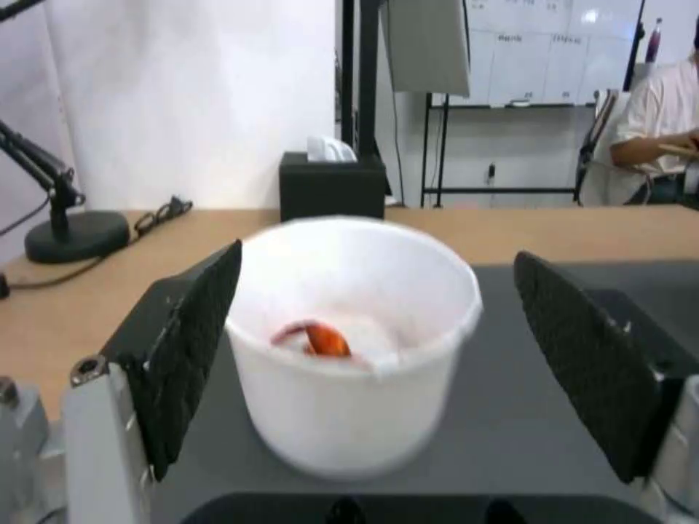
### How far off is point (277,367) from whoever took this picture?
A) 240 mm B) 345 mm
A)

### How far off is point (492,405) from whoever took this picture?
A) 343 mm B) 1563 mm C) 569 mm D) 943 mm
A)

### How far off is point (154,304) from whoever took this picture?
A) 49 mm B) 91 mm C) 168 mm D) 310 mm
B)

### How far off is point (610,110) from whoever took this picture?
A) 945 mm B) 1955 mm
B)

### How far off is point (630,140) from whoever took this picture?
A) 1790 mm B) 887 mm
A)

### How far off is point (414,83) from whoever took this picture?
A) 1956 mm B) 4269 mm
A)

